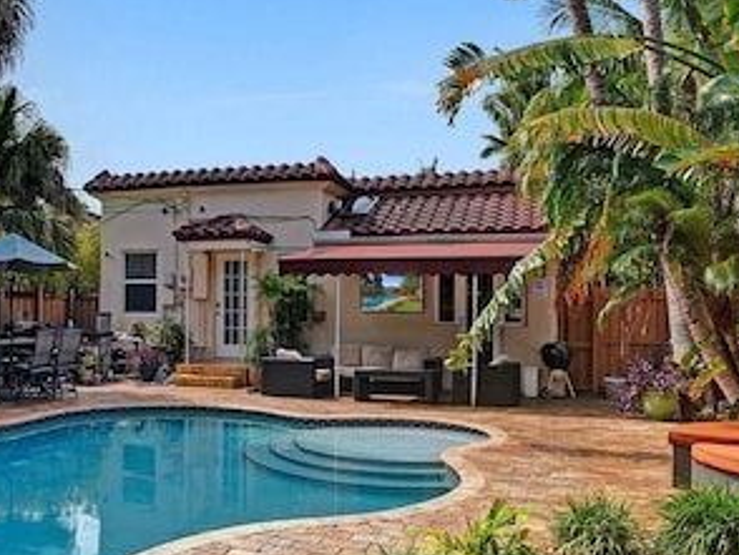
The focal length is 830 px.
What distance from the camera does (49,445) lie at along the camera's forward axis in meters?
14.2

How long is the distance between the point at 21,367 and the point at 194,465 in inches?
239

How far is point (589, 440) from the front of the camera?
13975mm

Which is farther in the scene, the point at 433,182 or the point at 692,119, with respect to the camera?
the point at 433,182

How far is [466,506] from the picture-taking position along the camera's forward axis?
9330mm

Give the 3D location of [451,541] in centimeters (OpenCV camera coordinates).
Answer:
(58, 199, 634)

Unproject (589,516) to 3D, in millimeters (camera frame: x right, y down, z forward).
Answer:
(1840, 2065, 7454)

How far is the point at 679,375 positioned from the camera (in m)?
16.4

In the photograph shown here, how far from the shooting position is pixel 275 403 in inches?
709

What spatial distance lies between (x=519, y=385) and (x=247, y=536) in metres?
11.7

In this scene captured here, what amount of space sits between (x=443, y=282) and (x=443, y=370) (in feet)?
11.0

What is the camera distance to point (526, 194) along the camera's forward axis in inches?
519

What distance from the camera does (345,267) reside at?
18.7m

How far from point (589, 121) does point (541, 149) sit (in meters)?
1.74

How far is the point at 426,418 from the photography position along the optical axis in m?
16.5

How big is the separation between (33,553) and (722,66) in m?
9.64

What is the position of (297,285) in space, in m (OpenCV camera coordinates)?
(-1.91, 0.21, 21.21)

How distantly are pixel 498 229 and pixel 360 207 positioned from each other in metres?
4.00

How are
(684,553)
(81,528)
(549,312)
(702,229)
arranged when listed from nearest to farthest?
1. (684,553)
2. (81,528)
3. (702,229)
4. (549,312)

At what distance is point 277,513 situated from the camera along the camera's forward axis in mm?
10356

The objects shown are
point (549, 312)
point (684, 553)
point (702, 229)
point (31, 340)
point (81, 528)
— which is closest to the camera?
point (684, 553)

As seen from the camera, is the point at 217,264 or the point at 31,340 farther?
the point at 217,264

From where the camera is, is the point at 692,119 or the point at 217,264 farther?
the point at 217,264
